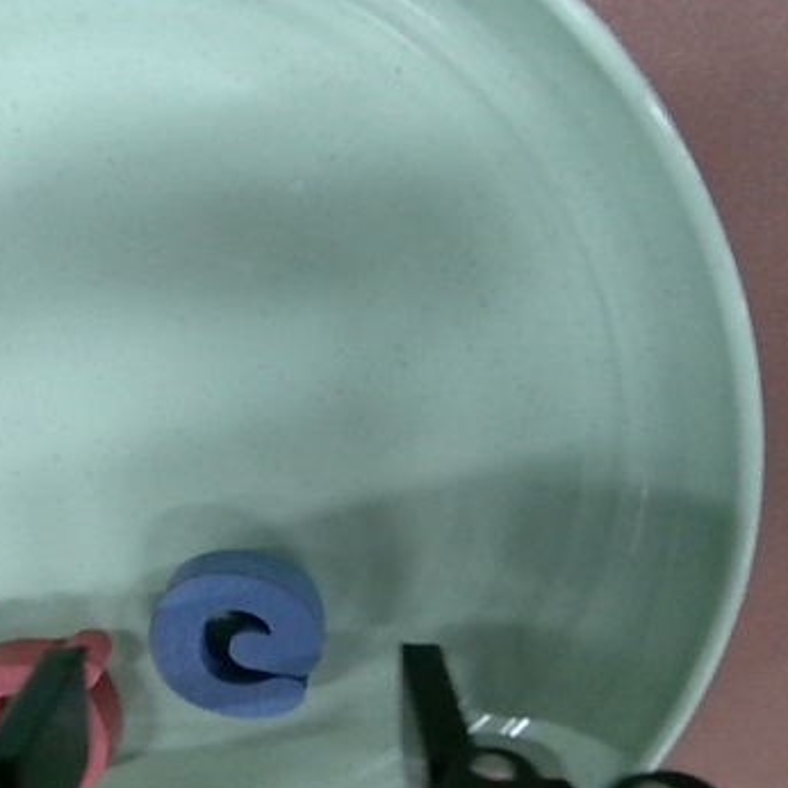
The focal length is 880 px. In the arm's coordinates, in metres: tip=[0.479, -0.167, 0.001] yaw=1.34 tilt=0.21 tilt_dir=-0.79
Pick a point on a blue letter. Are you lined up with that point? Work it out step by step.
Blue letter: at (237, 631)
Spot straight below the gripper: (241, 686)
Error right in the image ≈ -0.001 m
Error up in the image ≈ 0.011 m
Image right, in the arm's axes = (cos(yaw), sin(yaw)) = (cos(1.34), sin(1.34)) = (0.229, 0.973)
Image up, in the arm's axes = (-sin(yaw), cos(yaw)) = (-0.973, 0.229)
Move = error right × image right + error up × image up = -0.001 × (0.229, 0.973) + 0.011 × (-0.973, 0.229) = (-0.011, 0.002) m
New position = tip + move = (0.479, -0.167) + (-0.011, 0.002) = (0.468, -0.165) m
Length of the move = √((-0.011)² + 0.002²) = 0.011 m
Lined up (within 0.02 m)? 0.011 < 0.02, so yes
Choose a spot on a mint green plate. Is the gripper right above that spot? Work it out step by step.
Mint green plate: at (137, 226)
Spot straight below the gripper: (241, 686)
Error right in the image ≈ -0.016 m
Error up in the image ≈ 0.085 m
Image right, in the arm's axes = (cos(yaw), sin(yaw)) = (cos(1.34), sin(1.34)) = (0.229, 0.973)
Image up, in the arm's axes = (-sin(yaw), cos(yaw)) = (-0.973, 0.229)
Move = error right × image right + error up × image up = -0.016 × (0.229, 0.973) + 0.085 × (-0.973, 0.229) = (-0.086, 0.004) m
New position = tip + move = (0.479, -0.167) + (-0.086, 0.004) = (0.393, -0.163) m
Length of the move = √((-0.086)² + 0.004²) = 0.086 m
Lined up (within 0.02 m)? 0.086 ≥ 0.02, so no
